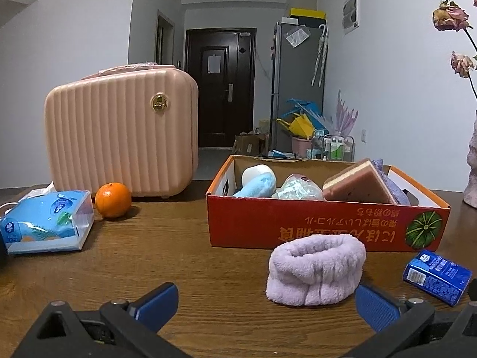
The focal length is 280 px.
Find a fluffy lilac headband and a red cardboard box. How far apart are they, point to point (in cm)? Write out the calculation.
Fluffy lilac headband: at (316, 271), depth ~ 23.9 cm
Red cardboard box: at (325, 224), depth ~ 33.0 cm
Difference across the image ~ 4.7 cm
Depth difference = 33.0 - 23.9 = 9.1 cm
Total distance = sqrt(difference across the image**2 + depth difference**2) = sqrt(4.7**2 + 9.1**2) = 10.2 cm
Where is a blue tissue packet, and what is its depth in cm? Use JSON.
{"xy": [46, 222], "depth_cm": 28.1}
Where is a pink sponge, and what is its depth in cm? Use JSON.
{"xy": [359, 189], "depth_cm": 31.7}
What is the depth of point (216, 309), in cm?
24.8
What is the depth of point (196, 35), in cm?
384.3
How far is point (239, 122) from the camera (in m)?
4.586
